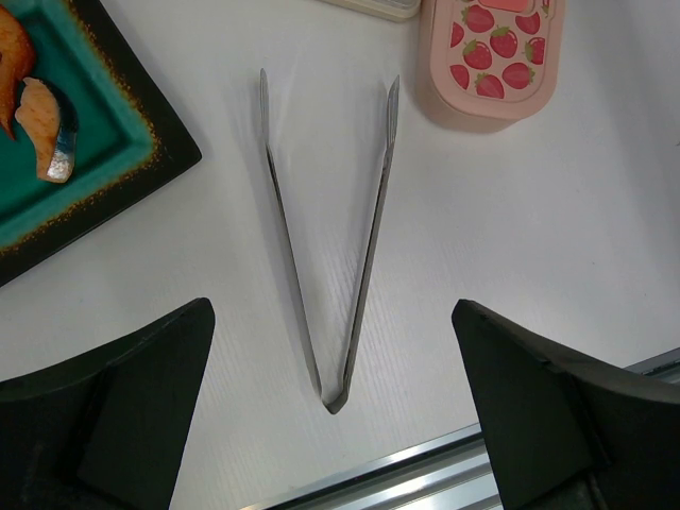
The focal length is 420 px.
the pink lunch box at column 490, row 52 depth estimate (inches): 12.5
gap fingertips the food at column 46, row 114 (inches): 11.5
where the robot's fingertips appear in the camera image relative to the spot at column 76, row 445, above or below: above
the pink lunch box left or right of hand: right
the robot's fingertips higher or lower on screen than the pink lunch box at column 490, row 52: lower
